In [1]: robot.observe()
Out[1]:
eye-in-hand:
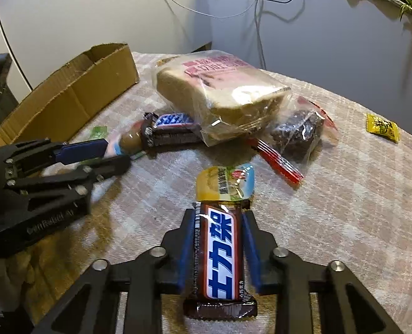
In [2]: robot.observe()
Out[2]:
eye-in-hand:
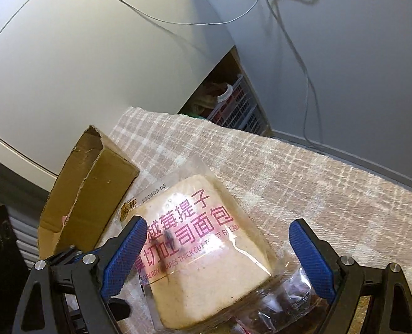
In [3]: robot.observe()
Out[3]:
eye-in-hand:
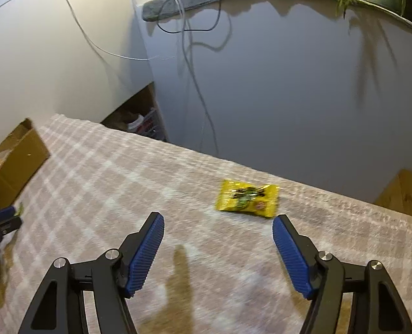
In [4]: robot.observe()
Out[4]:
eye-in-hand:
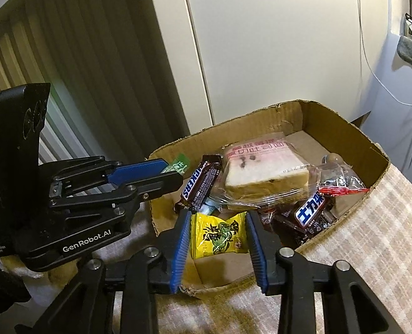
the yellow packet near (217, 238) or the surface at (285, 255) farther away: The yellow packet near (217, 238)
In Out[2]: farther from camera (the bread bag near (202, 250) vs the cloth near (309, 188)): The cloth
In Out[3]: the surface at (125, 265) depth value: 2.7 in
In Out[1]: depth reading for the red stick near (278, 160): 5.5 in
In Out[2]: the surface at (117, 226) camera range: 9.0 in
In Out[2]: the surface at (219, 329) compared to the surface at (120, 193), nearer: The surface at (219, 329)
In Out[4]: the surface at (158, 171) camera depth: 6.8 in
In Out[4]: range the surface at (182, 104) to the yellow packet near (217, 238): 7.3 in
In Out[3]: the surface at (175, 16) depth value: 17.6 in
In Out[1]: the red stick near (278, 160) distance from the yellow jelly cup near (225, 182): 1.9 in
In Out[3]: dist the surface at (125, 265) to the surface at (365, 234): 6.7 in
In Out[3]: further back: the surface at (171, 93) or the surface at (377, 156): The surface at (171, 93)
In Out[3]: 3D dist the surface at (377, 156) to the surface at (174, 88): 28.7 in
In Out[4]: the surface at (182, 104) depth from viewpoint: 9.5 in
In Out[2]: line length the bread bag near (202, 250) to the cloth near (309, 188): 3.5 in
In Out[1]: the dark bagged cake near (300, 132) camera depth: 5.3 in
